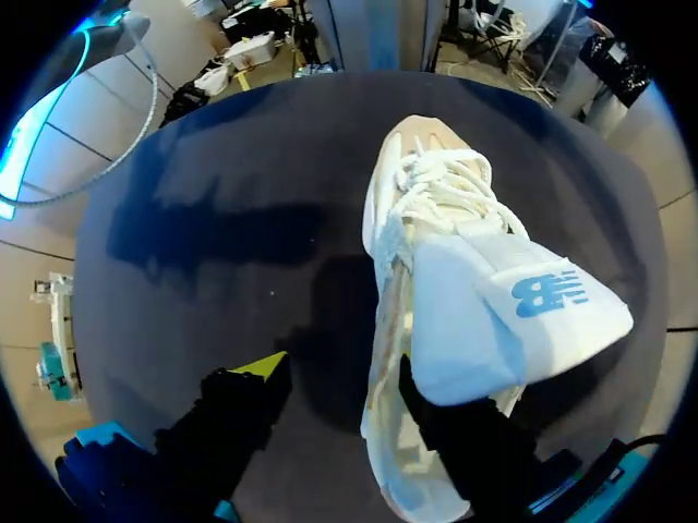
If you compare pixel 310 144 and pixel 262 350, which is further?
pixel 310 144

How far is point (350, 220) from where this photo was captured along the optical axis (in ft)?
0.666

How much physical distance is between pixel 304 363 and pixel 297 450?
106 mm

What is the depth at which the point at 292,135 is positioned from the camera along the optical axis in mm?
226

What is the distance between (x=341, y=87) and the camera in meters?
0.230

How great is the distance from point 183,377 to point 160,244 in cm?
17.5

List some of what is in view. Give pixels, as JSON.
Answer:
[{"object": "tongue", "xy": [524, 316]}]

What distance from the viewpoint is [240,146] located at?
0.235 metres

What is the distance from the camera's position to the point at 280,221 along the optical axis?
0.212m

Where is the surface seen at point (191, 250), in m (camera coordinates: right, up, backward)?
(-0.180, 0.020, -0.224)

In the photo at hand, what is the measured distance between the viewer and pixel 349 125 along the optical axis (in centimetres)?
21.9

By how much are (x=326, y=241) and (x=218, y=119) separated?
26.6cm

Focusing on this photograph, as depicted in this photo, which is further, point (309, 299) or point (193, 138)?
point (193, 138)

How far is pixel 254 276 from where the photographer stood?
208 mm

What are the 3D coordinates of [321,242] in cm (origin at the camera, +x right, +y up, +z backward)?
(-2.3, 2.2, -20.4)

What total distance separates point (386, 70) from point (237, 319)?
363 millimetres

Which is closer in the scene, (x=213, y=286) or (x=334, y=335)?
(x=334, y=335)

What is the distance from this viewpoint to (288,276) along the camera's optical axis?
20.3 centimetres
